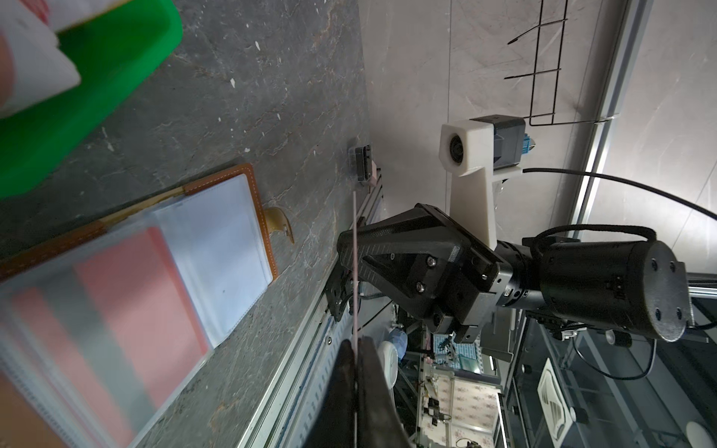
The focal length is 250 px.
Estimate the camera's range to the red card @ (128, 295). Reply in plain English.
Roughly 11.9 cm from the viewpoint.
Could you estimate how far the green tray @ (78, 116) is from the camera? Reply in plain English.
Maybe 8.1 cm.
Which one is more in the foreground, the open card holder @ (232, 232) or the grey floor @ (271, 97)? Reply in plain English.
The open card holder is the nearer one.
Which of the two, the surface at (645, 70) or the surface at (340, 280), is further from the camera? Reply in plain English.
That's the surface at (645, 70).
